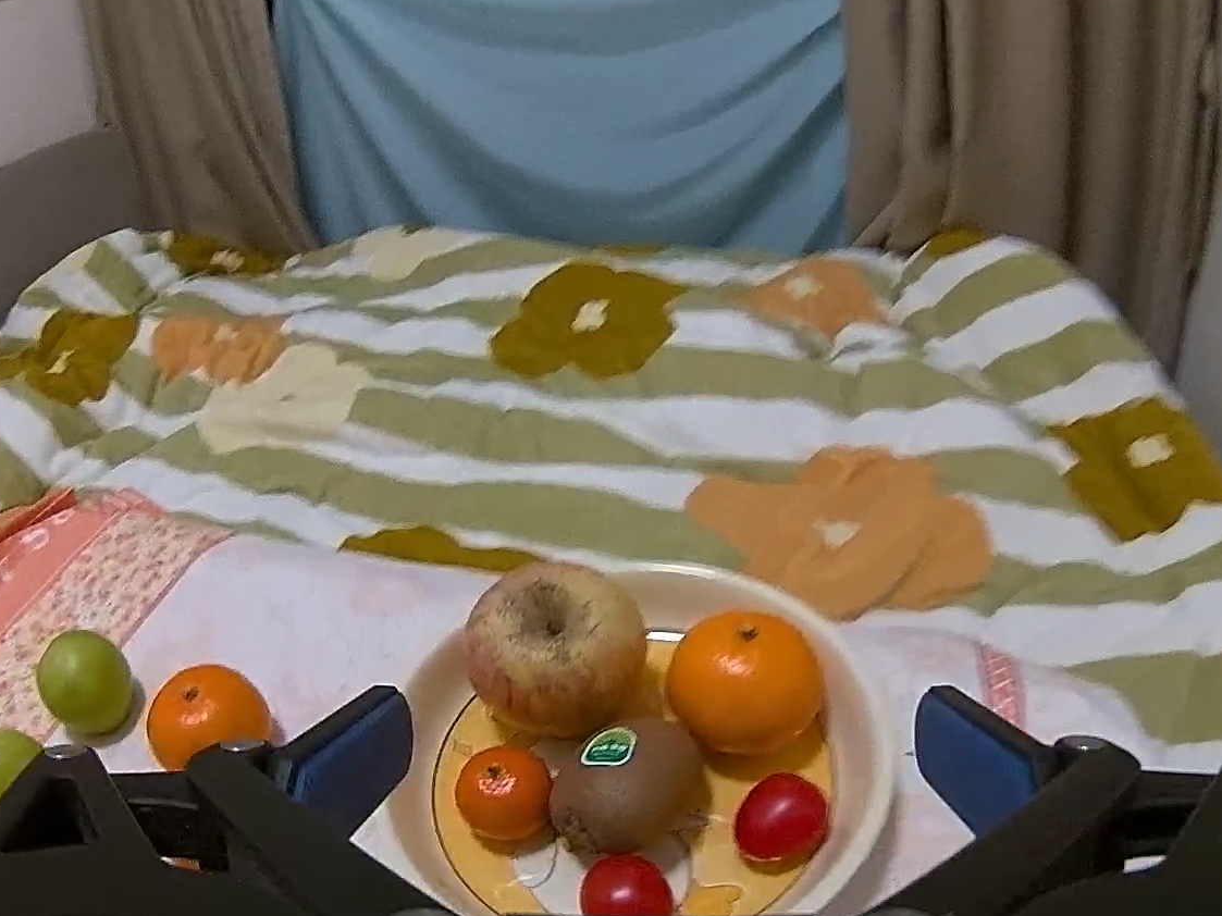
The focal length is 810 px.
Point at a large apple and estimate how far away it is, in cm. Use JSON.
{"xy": [557, 636], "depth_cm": 30.3}
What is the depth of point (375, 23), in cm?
134.9
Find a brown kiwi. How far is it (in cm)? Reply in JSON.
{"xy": [630, 783], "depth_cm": 26.6}
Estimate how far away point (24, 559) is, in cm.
44.3
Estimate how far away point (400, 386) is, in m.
0.95
